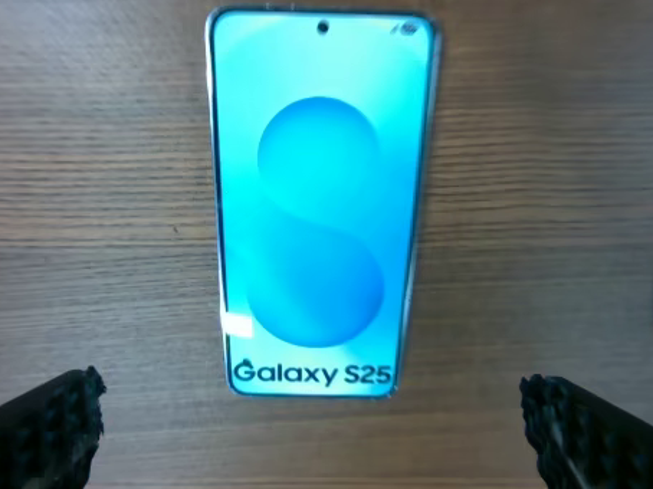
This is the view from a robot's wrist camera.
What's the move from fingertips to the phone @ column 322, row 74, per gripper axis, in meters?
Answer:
right by 0.001, up by 0.053, forward by 0.079
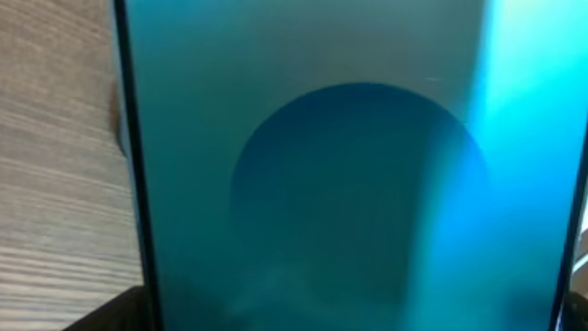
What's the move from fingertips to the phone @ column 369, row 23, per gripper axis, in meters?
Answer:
right by 0.002, up by 0.054, back by 0.001
